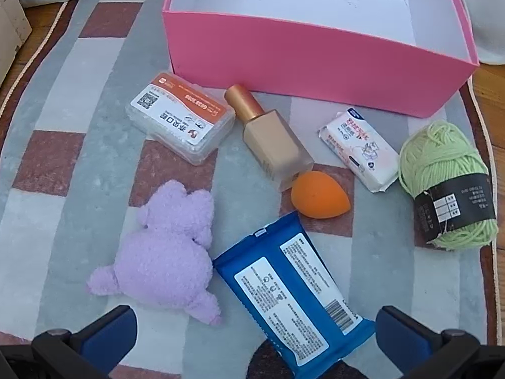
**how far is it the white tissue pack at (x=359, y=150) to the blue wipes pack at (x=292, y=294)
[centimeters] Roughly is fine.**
~15cm

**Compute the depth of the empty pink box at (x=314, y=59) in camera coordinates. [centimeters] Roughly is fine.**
I'd estimate 31cm.

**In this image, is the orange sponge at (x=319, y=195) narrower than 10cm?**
Yes.

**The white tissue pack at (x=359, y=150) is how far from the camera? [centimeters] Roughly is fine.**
Approximately 33cm.

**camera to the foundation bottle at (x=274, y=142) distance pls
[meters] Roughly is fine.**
It's roughly 0.32m from the lens.

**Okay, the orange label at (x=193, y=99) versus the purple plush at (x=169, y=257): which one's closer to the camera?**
The closer one is the purple plush.

